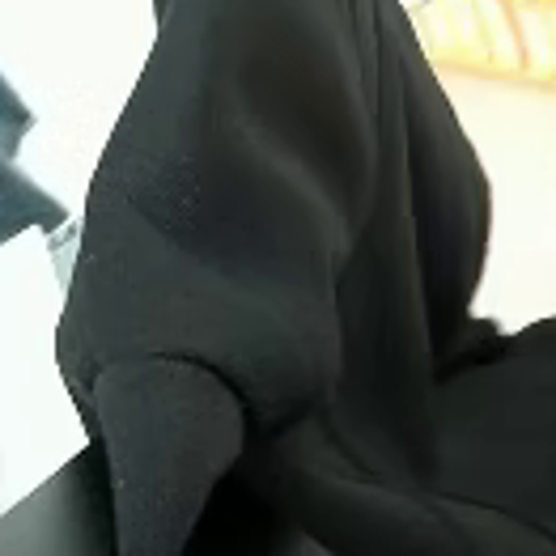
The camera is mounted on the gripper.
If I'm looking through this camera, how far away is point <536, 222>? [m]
0.76 meters

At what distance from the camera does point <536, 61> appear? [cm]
89 centimeters

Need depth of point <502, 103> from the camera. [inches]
35 inches

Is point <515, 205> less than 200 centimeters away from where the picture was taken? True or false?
True

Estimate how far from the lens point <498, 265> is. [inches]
29 inches

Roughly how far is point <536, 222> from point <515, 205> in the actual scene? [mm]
29 millimeters

